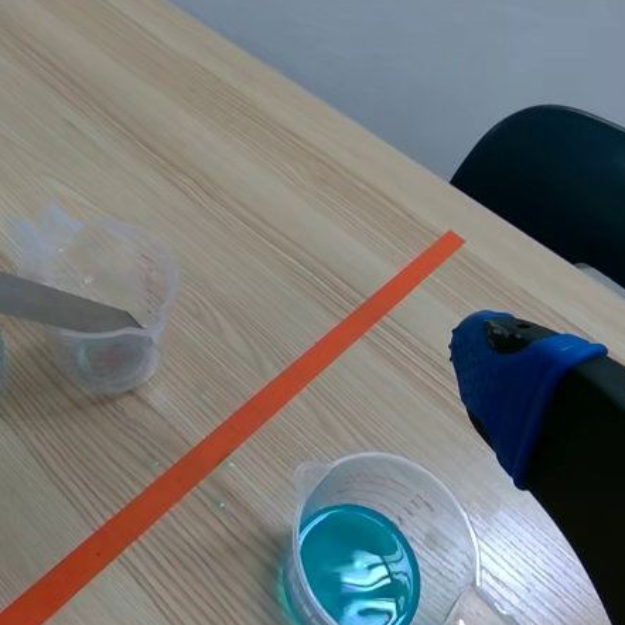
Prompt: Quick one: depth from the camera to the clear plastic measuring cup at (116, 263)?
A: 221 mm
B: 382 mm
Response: B

